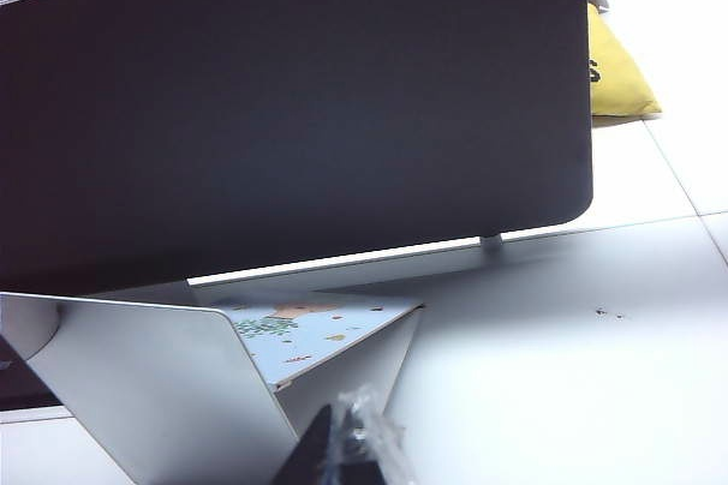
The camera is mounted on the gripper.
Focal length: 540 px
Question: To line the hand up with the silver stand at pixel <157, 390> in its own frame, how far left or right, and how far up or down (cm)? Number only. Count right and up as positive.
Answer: (-13.9, -19.9)

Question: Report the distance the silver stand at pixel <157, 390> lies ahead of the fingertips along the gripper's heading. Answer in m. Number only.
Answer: 0.162

